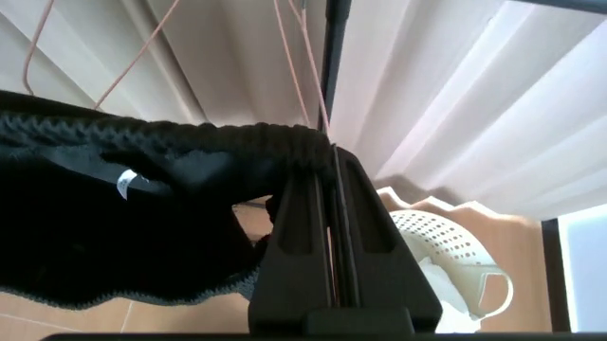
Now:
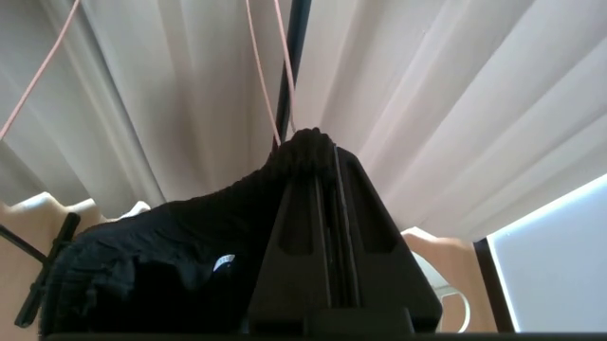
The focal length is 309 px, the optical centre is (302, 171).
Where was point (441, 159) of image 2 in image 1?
[505, 143]
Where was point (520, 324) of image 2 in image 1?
[577, 312]
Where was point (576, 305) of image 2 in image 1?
out of view
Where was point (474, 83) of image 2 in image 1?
[550, 72]
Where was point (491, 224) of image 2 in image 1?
[564, 206]
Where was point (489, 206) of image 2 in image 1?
[563, 190]
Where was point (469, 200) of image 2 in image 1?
[538, 182]
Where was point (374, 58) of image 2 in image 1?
[430, 43]
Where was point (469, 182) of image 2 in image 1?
[539, 166]
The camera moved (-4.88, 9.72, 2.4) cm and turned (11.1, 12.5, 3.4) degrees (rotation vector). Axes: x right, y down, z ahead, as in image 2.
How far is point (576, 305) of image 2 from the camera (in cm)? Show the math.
In image 1: out of view, so can't triangulate
Depth by eye ≈ 97.8 cm
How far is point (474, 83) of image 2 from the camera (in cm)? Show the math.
In image 1: (550, 72)
Lens distortion: small
With the camera's turn undone = (550, 72) rotated by (-11.1, -12.5, -3.4) degrees = (444, 133)
Shift in y = 133 - 83 = 50 px
Pixels from centre = 133 - 171 = -38 px
Depth = (focal length * move down - pixels from centre * move ahead) / shift = (309 * 9.72 - (-38) * 2.4) / 50 = (3003.48 - (-91.2)) / 50 = 3094.68 / 50 = 61.9 cm
